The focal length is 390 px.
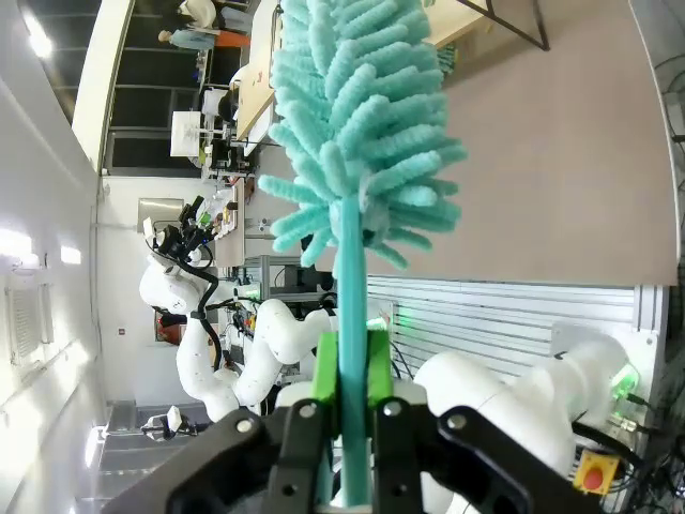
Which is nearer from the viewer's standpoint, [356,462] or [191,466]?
[191,466]

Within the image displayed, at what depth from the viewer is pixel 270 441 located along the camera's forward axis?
0.097m

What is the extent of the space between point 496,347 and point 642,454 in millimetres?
427

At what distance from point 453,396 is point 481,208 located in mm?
391

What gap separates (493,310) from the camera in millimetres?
838

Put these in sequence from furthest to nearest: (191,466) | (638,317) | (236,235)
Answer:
1. (236,235)
2. (638,317)
3. (191,466)

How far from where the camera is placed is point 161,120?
4927 millimetres

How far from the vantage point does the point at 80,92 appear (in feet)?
13.869

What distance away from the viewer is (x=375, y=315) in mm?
1285

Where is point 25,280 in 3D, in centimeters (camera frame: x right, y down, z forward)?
(-275.3, 13.7, 253.1)

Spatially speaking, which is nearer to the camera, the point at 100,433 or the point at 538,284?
the point at 538,284

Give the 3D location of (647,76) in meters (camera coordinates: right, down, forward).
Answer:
(0.428, -0.264, 0.373)

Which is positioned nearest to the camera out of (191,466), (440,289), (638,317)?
(191,466)

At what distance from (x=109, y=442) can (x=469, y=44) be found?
5.167m

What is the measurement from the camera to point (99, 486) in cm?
298.7

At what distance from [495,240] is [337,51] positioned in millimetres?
601

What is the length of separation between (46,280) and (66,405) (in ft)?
4.573

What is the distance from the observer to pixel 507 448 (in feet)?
0.275

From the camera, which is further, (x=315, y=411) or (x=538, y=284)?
(x=538, y=284)

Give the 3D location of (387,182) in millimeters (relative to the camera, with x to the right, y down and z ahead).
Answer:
(17, -31, 145)

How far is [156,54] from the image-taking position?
471.0cm

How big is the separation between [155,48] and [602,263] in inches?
242.94

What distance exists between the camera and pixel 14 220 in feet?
7.494
